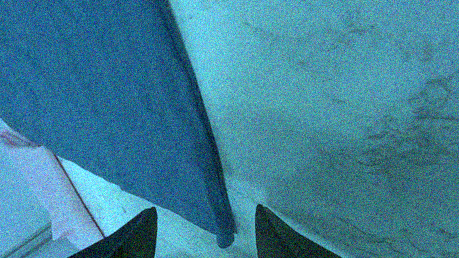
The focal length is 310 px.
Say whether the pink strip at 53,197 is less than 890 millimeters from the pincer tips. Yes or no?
yes
